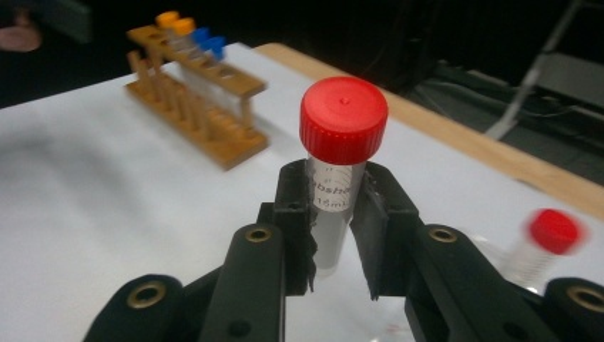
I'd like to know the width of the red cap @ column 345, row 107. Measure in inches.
0.7 inches
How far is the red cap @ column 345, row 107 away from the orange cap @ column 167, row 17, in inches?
14.4 inches
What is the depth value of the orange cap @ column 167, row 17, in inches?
13.7 inches
